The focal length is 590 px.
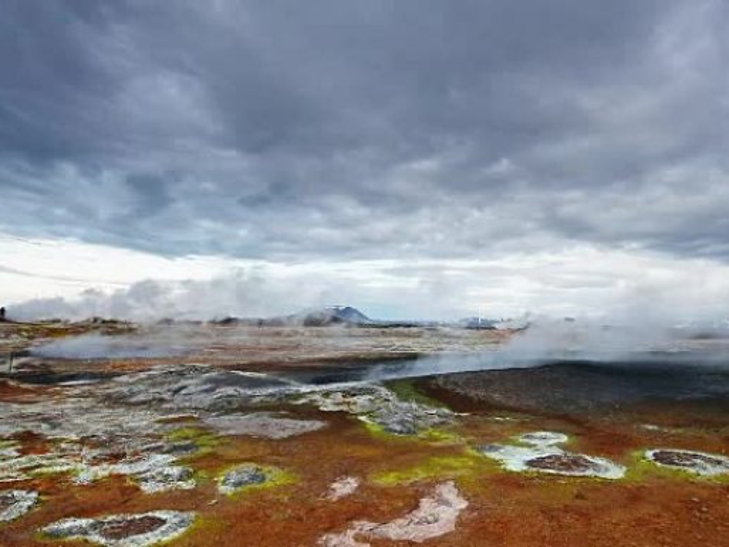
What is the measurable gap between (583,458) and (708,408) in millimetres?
15220

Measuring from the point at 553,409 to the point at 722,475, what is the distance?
14110 millimetres

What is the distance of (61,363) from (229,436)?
51.3 m

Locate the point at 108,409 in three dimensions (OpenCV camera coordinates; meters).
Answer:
(-16.23, 8.68, 37.39)

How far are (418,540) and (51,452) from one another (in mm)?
18541

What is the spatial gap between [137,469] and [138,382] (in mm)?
26591

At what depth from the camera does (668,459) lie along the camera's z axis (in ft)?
75.3

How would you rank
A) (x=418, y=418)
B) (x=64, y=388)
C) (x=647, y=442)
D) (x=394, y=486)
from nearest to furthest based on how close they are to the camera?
(x=394, y=486), (x=647, y=442), (x=418, y=418), (x=64, y=388)

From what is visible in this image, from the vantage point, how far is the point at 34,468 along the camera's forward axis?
23394 mm

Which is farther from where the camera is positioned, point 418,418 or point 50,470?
point 418,418

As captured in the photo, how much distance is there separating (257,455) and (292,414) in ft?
29.7

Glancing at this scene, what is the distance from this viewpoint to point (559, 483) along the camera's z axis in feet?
65.4

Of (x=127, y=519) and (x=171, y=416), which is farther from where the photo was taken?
(x=171, y=416)

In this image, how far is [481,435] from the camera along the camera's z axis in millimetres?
27918

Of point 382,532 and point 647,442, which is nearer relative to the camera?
point 382,532

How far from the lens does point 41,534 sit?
1650 centimetres

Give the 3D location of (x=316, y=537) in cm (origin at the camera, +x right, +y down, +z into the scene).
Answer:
(-130, 715, 1587)

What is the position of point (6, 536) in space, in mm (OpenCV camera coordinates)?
(-9991, 7345, 16460)

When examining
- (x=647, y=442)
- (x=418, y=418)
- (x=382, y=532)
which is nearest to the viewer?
(x=382, y=532)

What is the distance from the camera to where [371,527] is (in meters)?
16.5

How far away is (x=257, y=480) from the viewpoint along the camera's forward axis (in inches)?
830

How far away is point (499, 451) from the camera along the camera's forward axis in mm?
24682

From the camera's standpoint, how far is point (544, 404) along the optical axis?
120ft
